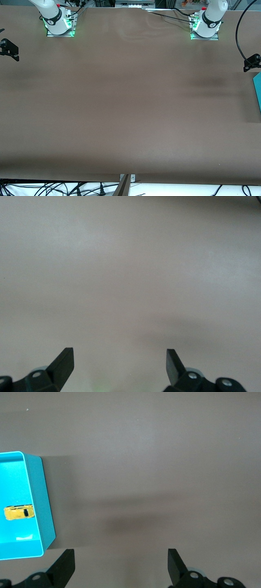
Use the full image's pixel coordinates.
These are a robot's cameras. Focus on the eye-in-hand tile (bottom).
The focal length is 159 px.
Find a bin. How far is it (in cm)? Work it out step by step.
Pixel: (45, 515)
Endpoints: (28, 454), (28, 557)
Apparent size = 557 - 454 = 103 px
True size ~ 32.0 cm
Distance = focal length * true size / apparent size = 159 * 32.0 / 103 = 49.4 cm
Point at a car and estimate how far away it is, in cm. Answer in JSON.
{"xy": [18, 512], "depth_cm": 52.5}
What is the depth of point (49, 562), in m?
0.608
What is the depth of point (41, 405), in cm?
50.2
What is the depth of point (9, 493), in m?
0.551
